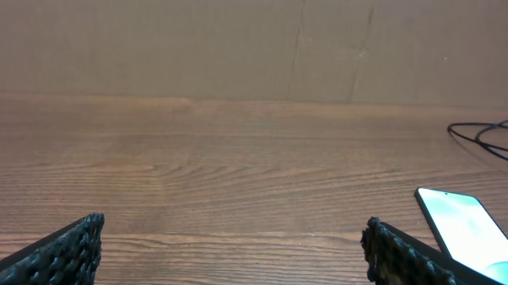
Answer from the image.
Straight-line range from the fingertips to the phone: 34.2 cm.
